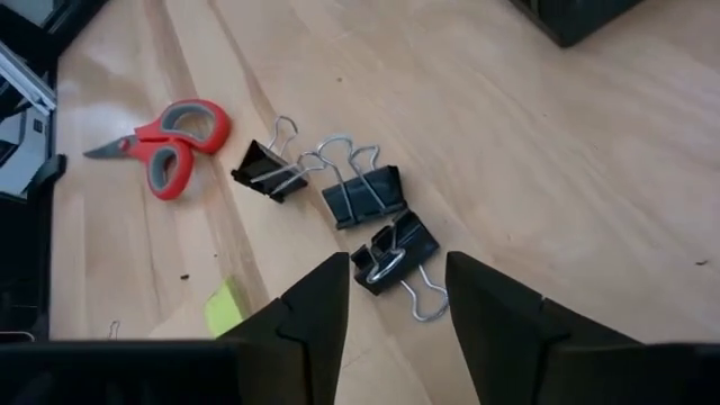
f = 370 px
If the end effector travels 40cm straight along where it's pointed, does it stop short of the scissors?
A: Yes B: No

B

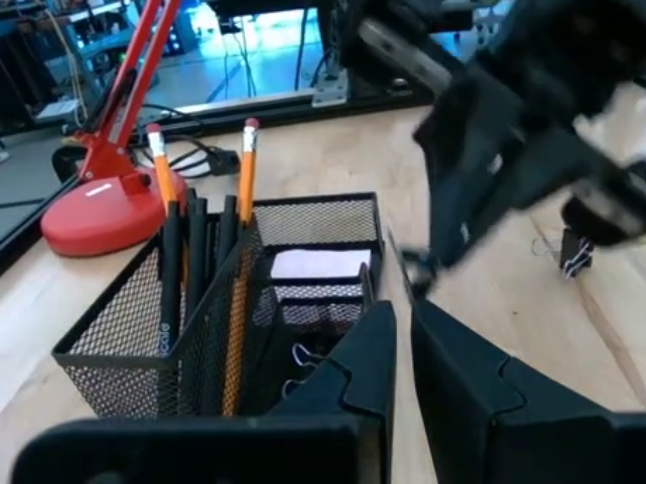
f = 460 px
If the end effector travels 37cm straight along where it's pointed, does it stop short of the tiny black clip at pixel (574, 259)?
A: Yes B: No

B

